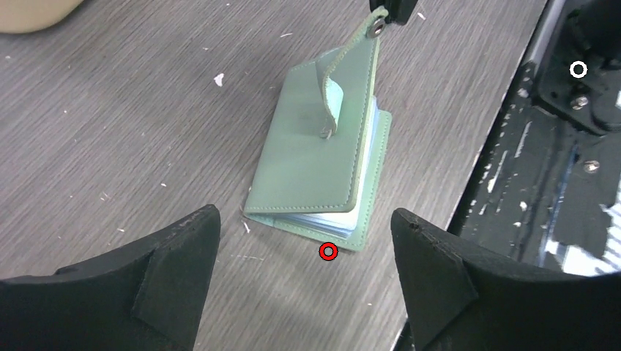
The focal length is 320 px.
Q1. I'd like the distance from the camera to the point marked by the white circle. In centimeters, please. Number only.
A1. 27.1

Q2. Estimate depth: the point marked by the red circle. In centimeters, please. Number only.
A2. 20.1

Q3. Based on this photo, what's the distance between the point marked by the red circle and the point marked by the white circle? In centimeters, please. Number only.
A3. 27.1

